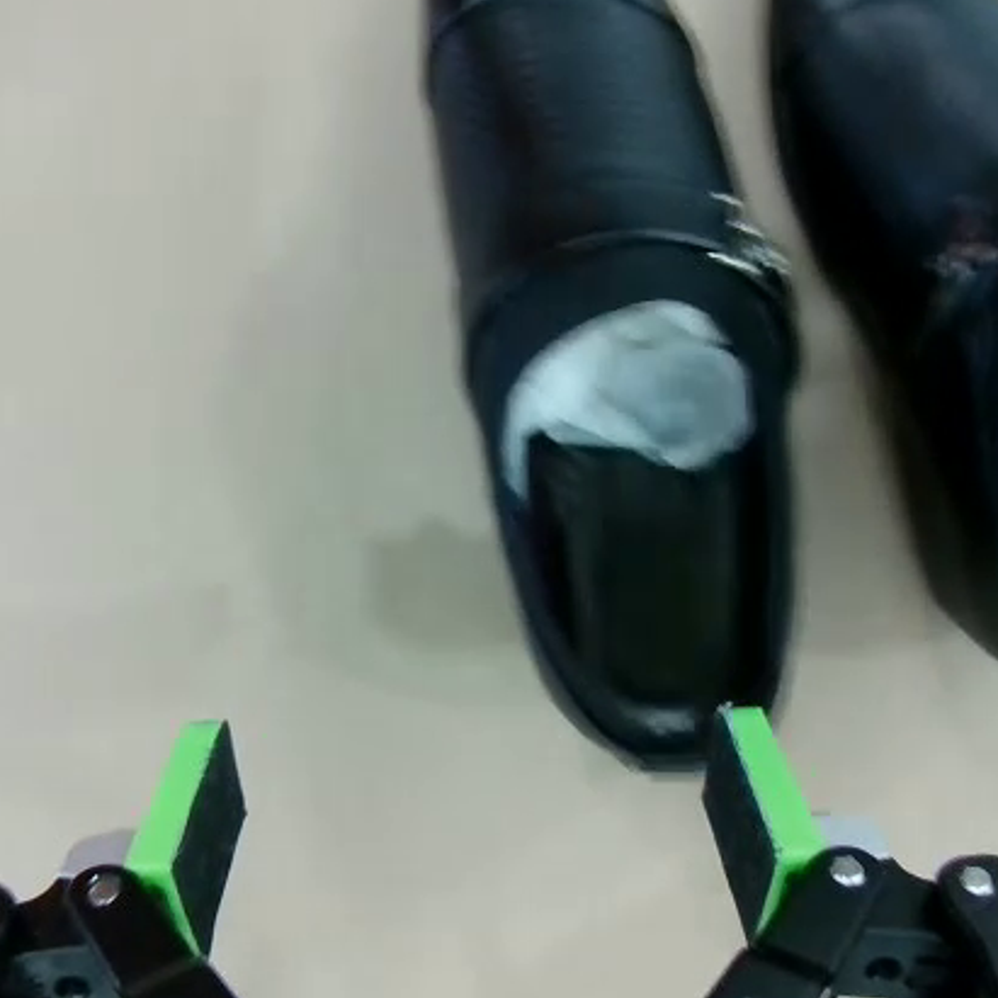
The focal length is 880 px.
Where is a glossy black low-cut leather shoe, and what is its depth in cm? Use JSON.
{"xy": [625, 297], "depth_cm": 17.6}
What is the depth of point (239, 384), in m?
0.281
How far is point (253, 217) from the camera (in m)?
0.275
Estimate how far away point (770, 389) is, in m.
0.191
